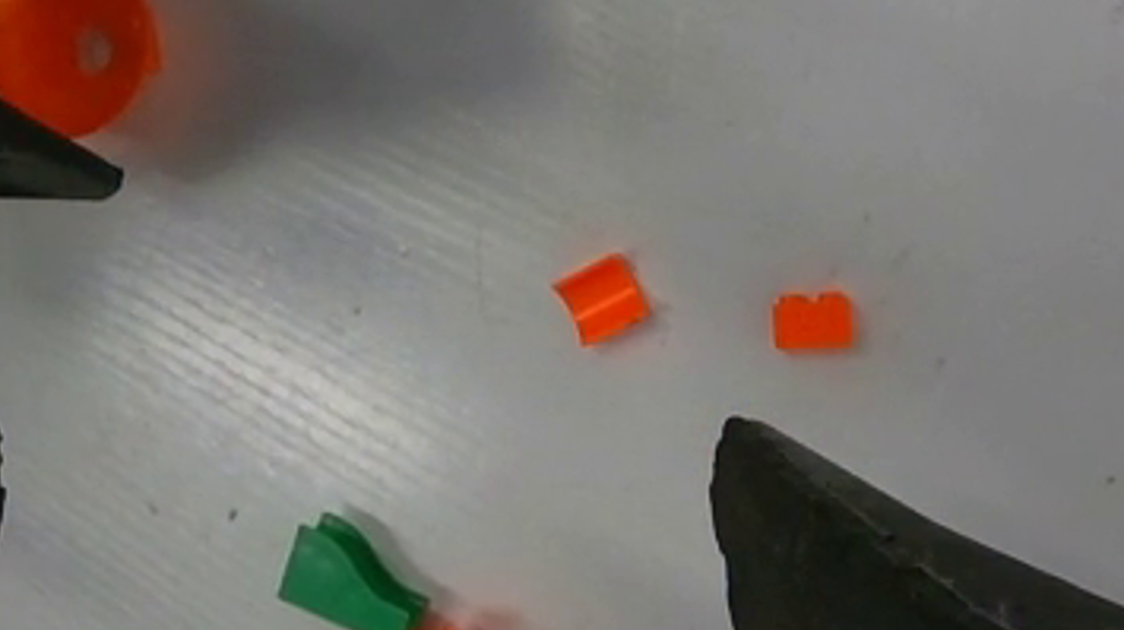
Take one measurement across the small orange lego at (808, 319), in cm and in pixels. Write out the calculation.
Actual size ~ 1.6 cm
Edge pixels: (774, 319), (853, 319)
Size in pixels = 853 - 774 = 79 px
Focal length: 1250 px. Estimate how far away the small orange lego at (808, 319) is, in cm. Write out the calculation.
Distance = focal length * actual size / size in pixels = 1250 * 1.6 / 79 = 25.3 cm
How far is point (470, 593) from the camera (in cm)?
29.4
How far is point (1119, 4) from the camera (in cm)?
24.6
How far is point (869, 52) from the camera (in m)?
0.262
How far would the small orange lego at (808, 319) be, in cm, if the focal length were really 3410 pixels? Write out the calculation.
Distance = focal length * actual size / size in pixels = 3410 * 1.6 / 79 = 69.1 cm
